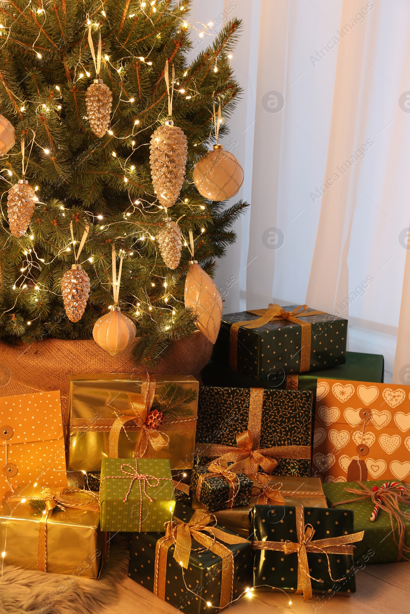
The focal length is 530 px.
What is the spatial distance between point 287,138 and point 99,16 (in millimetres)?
889

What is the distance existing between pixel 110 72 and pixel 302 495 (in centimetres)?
99

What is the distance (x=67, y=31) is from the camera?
1064 millimetres

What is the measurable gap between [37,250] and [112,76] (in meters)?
0.44

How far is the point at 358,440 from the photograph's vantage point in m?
1.29

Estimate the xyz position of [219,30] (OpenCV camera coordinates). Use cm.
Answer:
(5, -101, 193)

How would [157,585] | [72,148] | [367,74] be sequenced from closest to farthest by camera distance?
[157,585]
[72,148]
[367,74]

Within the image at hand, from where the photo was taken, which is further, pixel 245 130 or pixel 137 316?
pixel 245 130

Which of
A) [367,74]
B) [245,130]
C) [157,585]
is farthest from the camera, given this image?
[245,130]

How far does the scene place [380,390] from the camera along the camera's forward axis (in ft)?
4.20

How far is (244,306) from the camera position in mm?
2145

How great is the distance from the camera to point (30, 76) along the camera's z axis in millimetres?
1105

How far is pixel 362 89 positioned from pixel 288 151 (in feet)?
1.06

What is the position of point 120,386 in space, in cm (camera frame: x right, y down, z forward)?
(-18, 17, 114)

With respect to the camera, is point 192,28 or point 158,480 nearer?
point 158,480

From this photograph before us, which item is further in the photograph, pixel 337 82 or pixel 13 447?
pixel 337 82

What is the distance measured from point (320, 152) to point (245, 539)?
1.28m

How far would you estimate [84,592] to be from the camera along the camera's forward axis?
975mm

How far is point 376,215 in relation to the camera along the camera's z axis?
1.64 meters

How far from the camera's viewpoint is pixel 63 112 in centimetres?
119

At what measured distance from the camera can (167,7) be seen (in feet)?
4.02

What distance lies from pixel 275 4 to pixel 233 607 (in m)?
1.76

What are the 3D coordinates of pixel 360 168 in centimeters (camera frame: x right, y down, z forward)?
(48, -43, 164)
